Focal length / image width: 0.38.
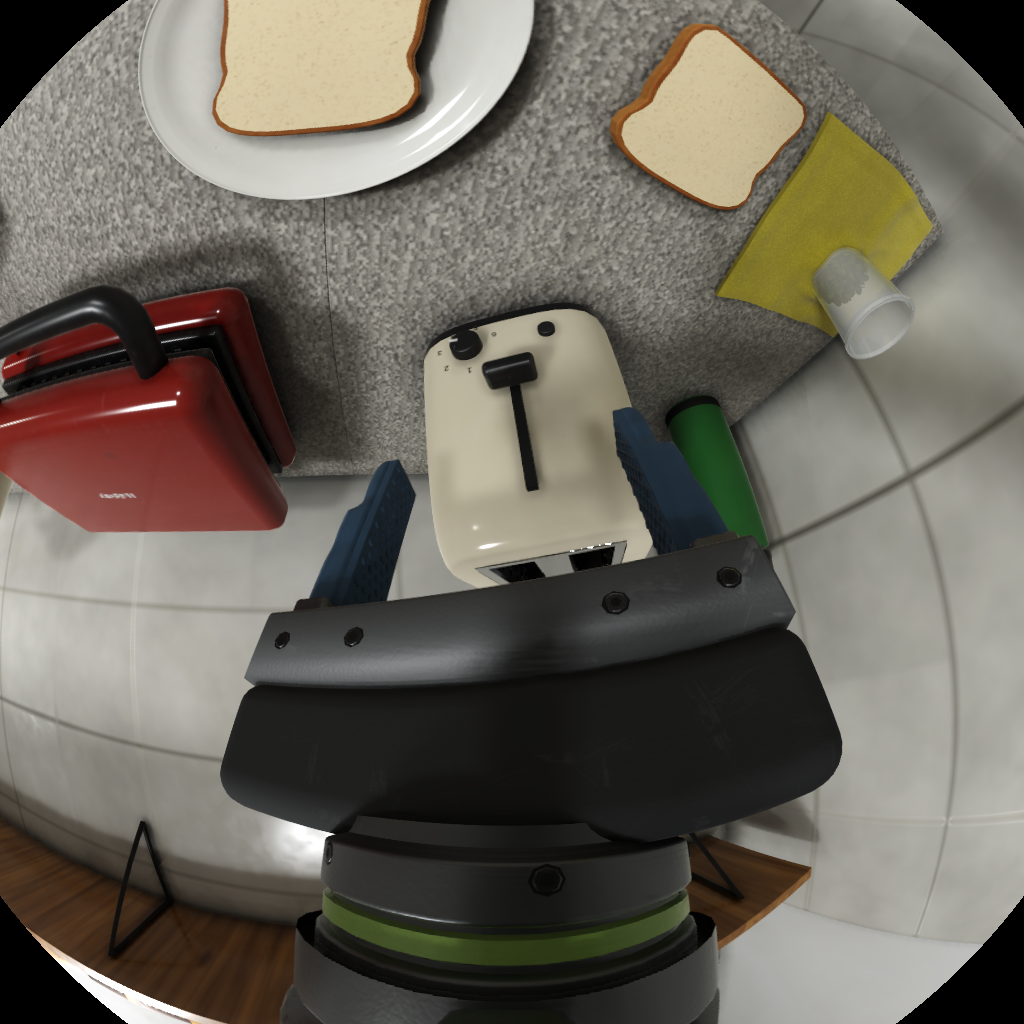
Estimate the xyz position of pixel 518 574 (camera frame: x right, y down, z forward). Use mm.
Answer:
(6, 62, 379)

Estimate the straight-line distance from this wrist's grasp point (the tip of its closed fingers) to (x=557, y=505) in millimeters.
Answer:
78

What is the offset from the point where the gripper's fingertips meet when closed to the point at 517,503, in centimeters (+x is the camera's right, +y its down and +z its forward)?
(0.5, 1.8, 7.4)

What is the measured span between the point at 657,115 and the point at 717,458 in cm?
34.3

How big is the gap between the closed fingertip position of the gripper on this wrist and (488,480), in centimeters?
8.2

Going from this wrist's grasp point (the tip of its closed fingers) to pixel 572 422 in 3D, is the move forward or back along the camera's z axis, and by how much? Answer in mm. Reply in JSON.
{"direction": "forward", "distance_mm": 80}

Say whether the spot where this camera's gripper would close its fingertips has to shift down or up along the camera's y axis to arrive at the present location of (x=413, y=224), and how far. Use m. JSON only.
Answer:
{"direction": "up", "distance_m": 0.163}

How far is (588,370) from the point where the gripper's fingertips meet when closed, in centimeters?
12.9

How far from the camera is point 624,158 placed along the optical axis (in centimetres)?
15.9

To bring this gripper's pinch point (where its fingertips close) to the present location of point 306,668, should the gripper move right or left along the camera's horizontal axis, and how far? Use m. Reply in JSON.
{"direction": "left", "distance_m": 0.039}

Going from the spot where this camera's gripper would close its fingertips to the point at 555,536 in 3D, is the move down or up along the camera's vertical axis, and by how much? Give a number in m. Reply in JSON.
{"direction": "down", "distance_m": 0.037}

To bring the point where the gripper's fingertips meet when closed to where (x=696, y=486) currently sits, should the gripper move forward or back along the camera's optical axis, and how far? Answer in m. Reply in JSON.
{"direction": "back", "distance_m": 0.057}

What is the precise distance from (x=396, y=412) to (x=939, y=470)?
580mm

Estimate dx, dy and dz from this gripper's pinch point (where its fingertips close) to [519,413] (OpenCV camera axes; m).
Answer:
(0.007, -0.039, 0.086)

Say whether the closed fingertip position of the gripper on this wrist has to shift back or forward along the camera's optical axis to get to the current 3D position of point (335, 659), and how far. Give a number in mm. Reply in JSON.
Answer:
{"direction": "back", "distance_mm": 87}

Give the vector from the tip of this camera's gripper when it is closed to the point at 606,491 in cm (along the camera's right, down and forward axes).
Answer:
(5.7, 1.1, 6.7)

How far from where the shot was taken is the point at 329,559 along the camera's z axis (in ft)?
0.367

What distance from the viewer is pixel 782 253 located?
21.3 centimetres

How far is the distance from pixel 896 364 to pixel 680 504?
430mm

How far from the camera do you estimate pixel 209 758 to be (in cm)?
30.8
